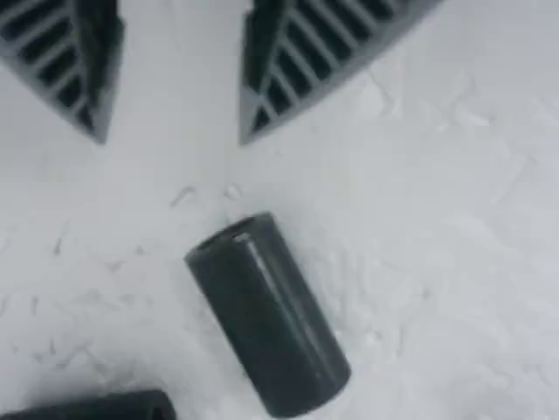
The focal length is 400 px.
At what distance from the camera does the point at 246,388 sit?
14.5cm

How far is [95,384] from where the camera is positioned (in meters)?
0.14

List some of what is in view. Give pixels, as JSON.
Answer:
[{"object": "sleeve", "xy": [266, 314]}]
